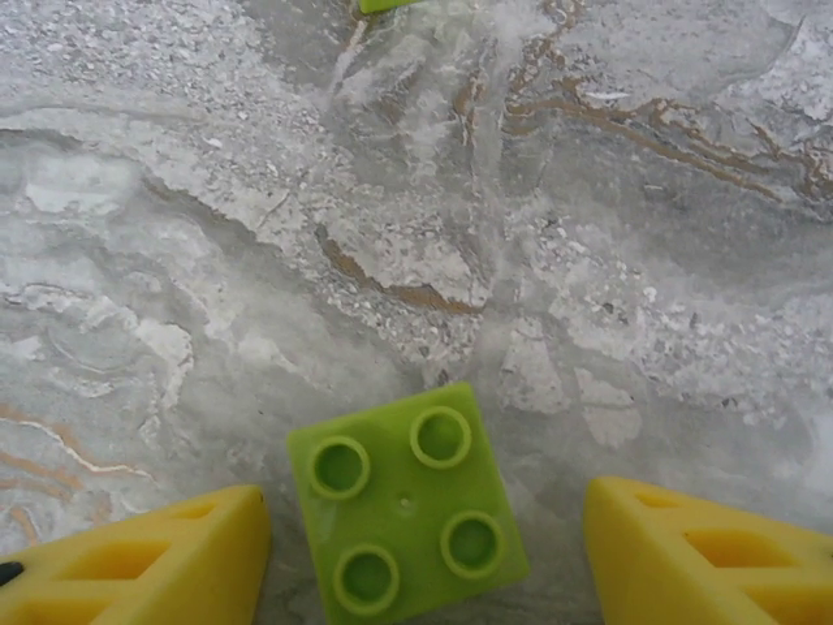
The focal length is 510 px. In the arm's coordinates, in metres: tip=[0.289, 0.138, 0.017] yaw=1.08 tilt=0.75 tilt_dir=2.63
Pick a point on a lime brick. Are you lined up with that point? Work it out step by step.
Lime brick: pixel (406, 501)
Going straight down, the gripper lands at: (423, 505)
Error right in the image ≈ -0.003 m
Error up in the image ≈ 0.002 m
Image right, in the arm's axes = (cos(yaw), sin(yaw)) = (cos(1.08), sin(1.08)) = (0.471, 0.882)
Image up, in the arm's axes = (-sin(yaw), cos(yaw)) = (-0.882, 0.471)
Move = error right * image right + error up * image up = -0.003 * (0.471, 0.882) + 0.002 * (-0.882, 0.471) = (-0.003, -0.002) m
Goal = tip + move = (0.289, 0.138) + (-0.003, -0.002) = (0.286, 0.136) m
Distance to move = sqrt((-0.003)^2 + (-0.002)^2) = 0.004 m
Lined up (within 0.02 m)? 0.004 < 0.02, so yes
